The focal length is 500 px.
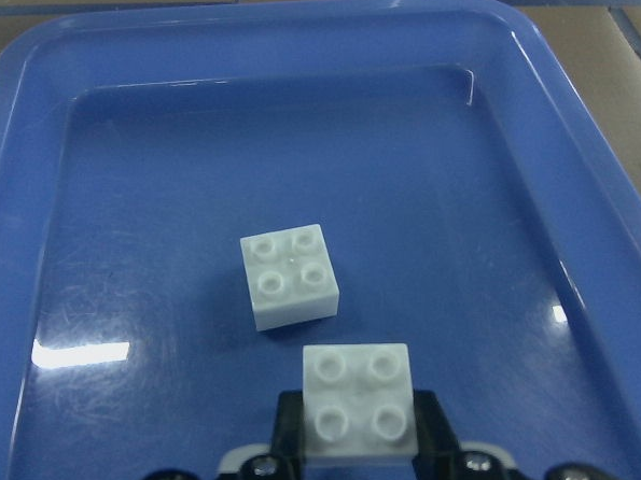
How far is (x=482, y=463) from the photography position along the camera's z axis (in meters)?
0.111

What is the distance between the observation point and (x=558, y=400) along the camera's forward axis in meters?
0.183

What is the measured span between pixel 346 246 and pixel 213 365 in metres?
0.074

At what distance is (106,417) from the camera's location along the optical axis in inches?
6.93

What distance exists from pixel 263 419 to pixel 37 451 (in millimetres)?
77

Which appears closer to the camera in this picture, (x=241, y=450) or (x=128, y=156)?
(x=241, y=450)

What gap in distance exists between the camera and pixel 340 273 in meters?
0.210

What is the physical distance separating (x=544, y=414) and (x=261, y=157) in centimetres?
16.4

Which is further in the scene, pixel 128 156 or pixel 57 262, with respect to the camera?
pixel 128 156

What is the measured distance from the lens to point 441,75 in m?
0.281

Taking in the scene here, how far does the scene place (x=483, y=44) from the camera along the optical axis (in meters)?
0.272

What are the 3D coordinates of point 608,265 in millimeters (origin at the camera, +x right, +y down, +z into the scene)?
(112, 10, 195)

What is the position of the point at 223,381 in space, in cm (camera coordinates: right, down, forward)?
(-3.6, 5.2, 18.3)

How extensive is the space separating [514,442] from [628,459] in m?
0.040

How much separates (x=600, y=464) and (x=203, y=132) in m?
0.219

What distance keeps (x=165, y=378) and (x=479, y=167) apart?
0.171 metres

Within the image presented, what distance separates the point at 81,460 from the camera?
168 mm

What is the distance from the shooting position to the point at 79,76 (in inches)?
10.22

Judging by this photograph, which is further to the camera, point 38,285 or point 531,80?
point 531,80

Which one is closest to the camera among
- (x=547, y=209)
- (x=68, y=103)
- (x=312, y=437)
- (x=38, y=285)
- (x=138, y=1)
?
(x=312, y=437)

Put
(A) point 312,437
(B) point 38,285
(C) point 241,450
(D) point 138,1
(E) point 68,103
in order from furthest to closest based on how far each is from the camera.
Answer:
(D) point 138,1, (E) point 68,103, (B) point 38,285, (C) point 241,450, (A) point 312,437

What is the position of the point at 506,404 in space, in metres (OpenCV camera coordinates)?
(0.068, 0.060, 0.182)

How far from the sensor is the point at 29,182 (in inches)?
8.57
